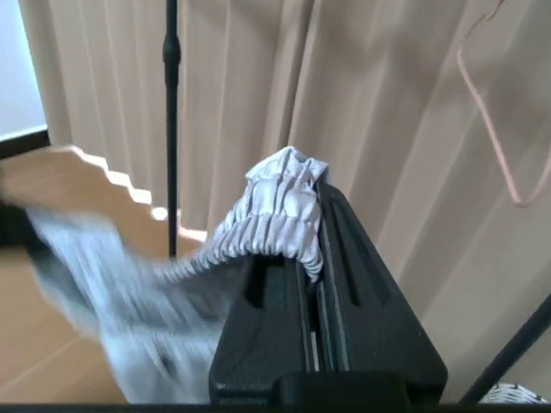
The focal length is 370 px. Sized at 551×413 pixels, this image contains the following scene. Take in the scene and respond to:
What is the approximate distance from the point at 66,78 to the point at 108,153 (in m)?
0.274

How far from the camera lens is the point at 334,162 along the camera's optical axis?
0.875 meters

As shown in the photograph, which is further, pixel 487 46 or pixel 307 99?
pixel 307 99

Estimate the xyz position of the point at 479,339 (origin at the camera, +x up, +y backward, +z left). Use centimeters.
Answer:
(-30.9, -86.0, -47.3)

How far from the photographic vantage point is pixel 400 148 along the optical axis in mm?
748

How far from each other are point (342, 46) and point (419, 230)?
420mm

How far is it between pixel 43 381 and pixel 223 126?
2.580 feet

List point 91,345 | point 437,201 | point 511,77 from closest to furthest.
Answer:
point 511,77, point 437,201, point 91,345

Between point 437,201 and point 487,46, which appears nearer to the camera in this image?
point 487,46

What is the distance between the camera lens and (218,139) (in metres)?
0.985

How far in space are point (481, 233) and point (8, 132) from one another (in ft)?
6.469

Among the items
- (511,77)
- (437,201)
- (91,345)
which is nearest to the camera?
(511,77)

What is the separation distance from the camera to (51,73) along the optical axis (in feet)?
4.112

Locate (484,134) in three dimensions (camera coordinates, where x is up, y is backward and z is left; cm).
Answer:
(12.7, -66.2, -37.3)

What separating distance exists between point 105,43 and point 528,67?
1056 mm

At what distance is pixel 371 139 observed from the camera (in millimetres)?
768

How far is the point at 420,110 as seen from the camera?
700 mm

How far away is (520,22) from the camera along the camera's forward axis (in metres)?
0.567

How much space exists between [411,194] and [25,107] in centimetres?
175.8

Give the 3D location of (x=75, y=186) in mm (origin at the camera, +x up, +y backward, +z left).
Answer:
(80, -1499, 808)

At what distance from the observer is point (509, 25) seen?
57.7 centimetres

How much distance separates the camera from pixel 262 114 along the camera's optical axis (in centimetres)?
90.2
